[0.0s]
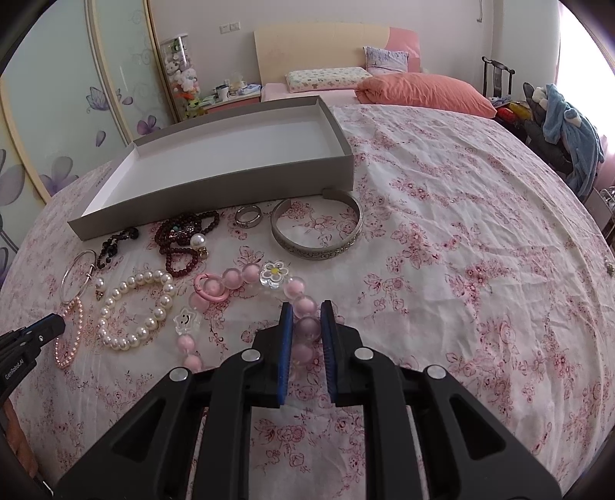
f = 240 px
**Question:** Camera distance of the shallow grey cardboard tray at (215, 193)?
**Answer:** About 177 mm.

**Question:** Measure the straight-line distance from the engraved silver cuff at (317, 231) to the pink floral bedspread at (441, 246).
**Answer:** About 91 mm.

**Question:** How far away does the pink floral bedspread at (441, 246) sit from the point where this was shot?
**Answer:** About 149 mm.

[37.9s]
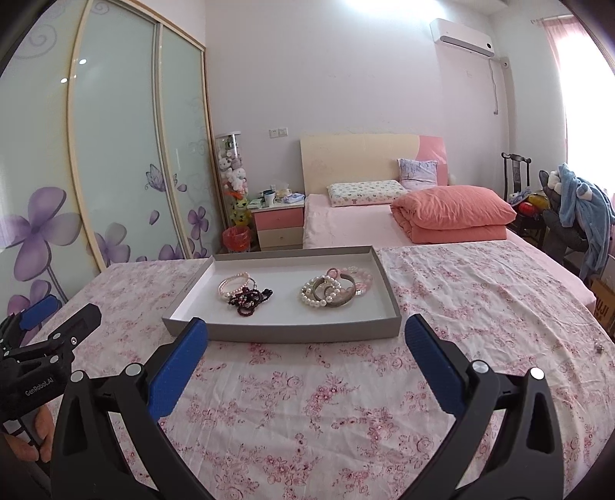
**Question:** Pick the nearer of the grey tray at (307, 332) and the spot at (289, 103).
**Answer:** The grey tray at (307, 332).

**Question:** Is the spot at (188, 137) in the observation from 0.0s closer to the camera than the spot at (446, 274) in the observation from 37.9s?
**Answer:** Yes.

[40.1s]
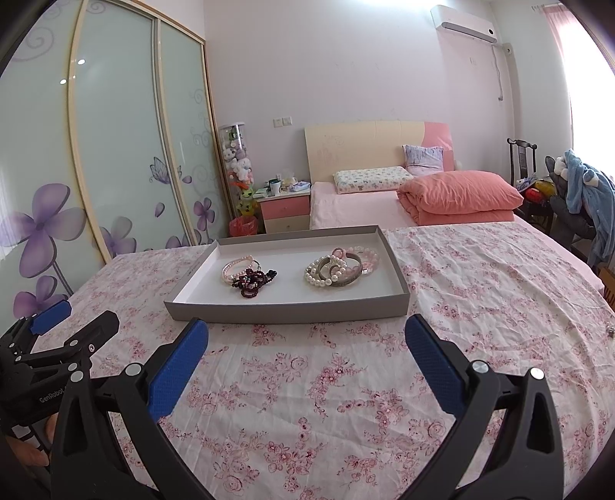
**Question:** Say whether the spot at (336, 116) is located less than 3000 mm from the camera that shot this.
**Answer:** Yes.

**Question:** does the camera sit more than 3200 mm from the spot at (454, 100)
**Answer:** No.

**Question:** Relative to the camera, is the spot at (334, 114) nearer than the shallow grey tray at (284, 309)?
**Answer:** No.

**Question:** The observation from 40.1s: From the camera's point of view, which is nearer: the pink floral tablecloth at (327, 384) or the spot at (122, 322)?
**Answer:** The pink floral tablecloth at (327, 384).

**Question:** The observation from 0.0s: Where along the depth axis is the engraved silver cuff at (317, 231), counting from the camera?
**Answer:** About 169 mm.

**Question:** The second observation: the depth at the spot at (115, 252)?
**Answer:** About 923 mm.

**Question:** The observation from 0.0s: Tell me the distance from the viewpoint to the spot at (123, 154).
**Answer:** About 276 mm.

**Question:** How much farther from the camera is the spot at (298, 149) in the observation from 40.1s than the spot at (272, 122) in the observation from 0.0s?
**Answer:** 1842 mm.

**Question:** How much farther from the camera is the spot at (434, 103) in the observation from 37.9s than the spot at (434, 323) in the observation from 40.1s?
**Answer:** 1624 mm.

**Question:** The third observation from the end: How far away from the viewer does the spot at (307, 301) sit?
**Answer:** About 130 mm.

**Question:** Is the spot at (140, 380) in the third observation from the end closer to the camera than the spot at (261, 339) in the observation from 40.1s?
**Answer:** Yes.

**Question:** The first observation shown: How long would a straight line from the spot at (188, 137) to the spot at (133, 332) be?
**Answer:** About 308 mm.

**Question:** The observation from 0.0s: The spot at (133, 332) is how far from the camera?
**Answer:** About 125 mm.

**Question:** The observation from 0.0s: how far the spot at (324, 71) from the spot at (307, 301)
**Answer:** About 1982 mm.

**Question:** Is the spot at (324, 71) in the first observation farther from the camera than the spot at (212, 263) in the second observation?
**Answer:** Yes.

